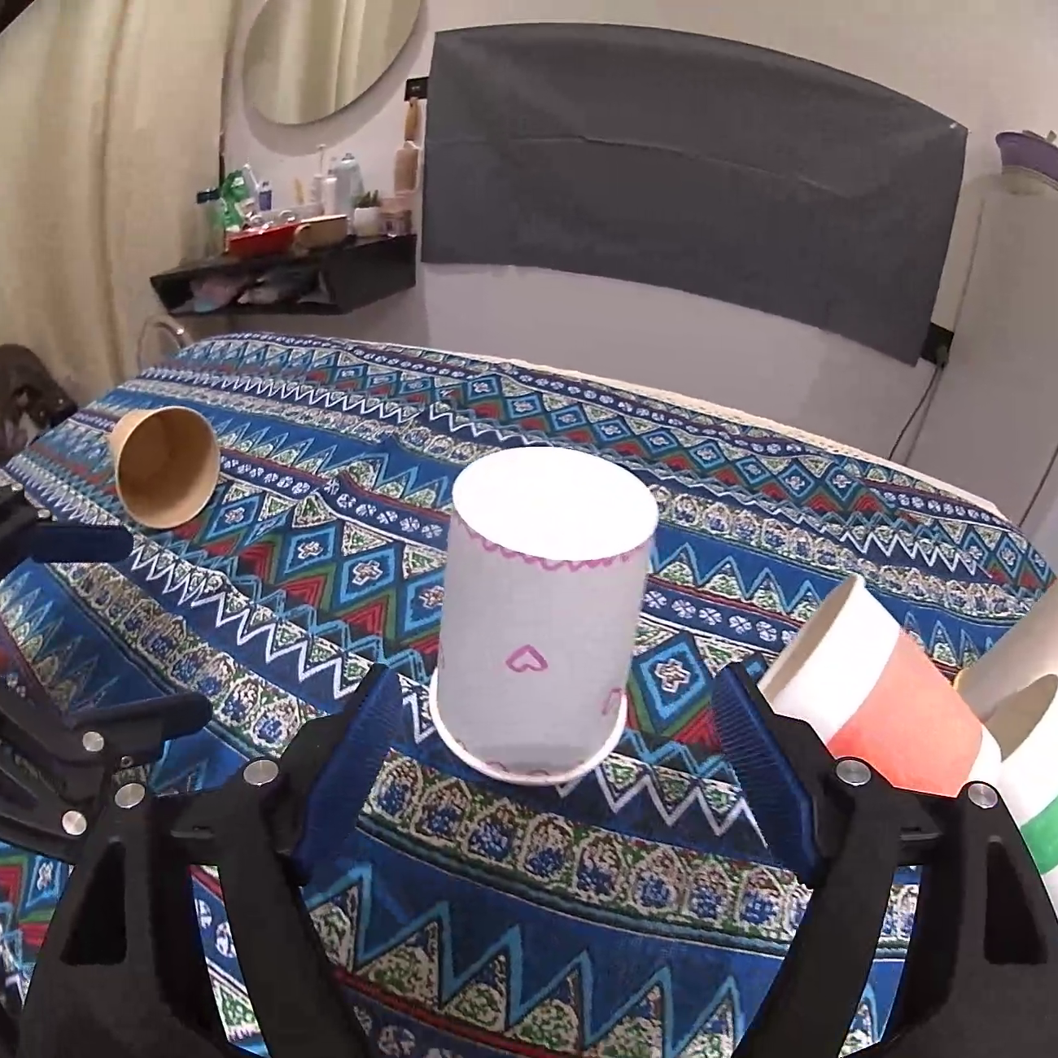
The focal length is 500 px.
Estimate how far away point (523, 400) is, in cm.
39.0
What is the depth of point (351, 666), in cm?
18.5
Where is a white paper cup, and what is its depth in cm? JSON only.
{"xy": [549, 534], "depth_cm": 11.5}
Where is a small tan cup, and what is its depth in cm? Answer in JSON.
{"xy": [165, 449], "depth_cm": 25.4}
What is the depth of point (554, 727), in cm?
14.1
